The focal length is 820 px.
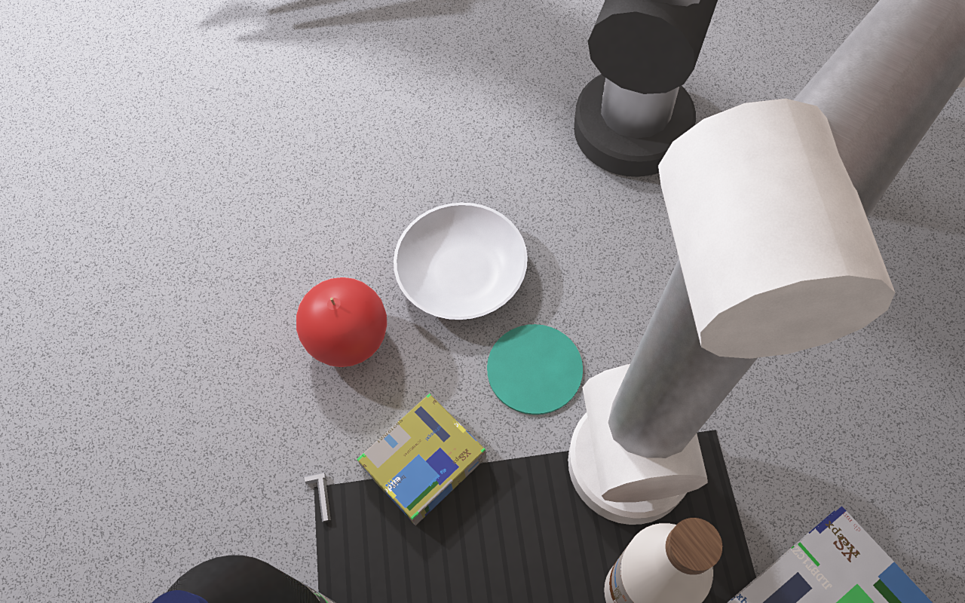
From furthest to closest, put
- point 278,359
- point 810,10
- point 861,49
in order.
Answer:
1. point 810,10
2. point 278,359
3. point 861,49

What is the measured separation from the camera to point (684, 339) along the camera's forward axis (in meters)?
0.431

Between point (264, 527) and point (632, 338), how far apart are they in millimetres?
379

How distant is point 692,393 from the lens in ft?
1.561

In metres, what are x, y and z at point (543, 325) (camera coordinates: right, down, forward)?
(0.059, 0.024, 0.789)

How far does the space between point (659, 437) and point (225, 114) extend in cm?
62.9

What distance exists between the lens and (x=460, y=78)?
3.065 ft

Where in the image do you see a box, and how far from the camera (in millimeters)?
(422, 458), 711 millimeters

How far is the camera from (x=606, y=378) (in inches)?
24.98

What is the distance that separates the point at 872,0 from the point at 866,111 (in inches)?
27.81

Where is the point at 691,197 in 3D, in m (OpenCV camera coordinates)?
(0.093, -0.046, 0.363)

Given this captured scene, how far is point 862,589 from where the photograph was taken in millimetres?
659

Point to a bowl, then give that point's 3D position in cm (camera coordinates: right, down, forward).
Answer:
[460, 261], at (-2.2, -4.1, 82.4)

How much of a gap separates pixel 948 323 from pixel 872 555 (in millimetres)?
251

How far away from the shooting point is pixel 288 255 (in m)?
0.838

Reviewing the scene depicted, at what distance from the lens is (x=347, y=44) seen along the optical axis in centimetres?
96.3

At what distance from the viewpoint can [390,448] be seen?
71.6cm

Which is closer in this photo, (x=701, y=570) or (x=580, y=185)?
(x=701, y=570)

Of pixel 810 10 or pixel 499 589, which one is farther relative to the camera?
pixel 810 10
